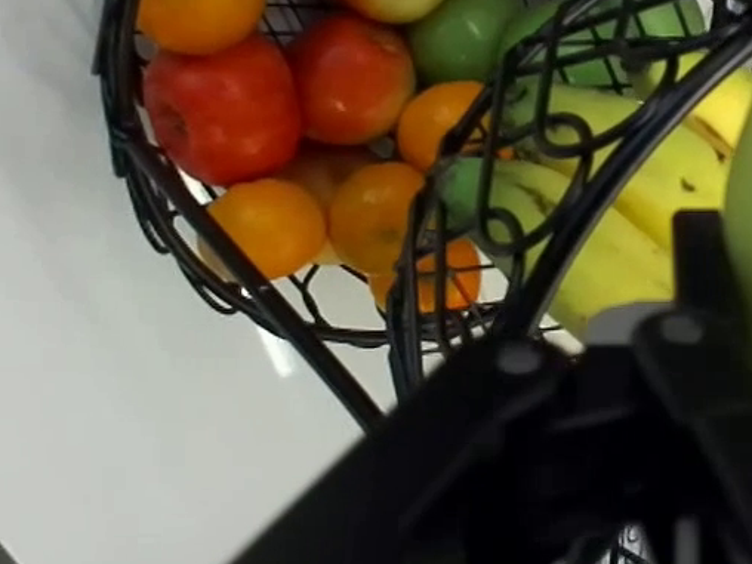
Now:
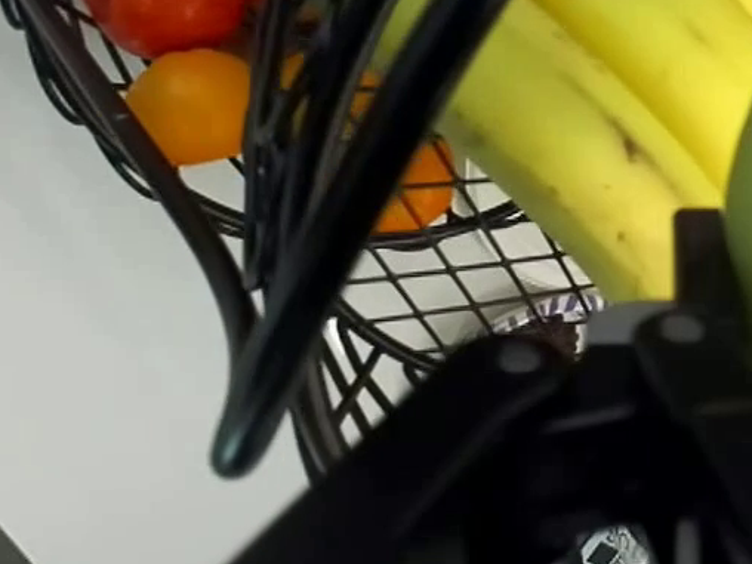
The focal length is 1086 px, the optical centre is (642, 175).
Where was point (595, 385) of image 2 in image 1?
on the gripper
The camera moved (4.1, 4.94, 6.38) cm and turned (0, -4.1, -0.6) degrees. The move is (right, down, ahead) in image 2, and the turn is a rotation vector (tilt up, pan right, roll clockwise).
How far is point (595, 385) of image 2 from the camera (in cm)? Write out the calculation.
In image 1: it moves with the camera, so can't triangulate
Estimated depth ≈ 12.3 cm
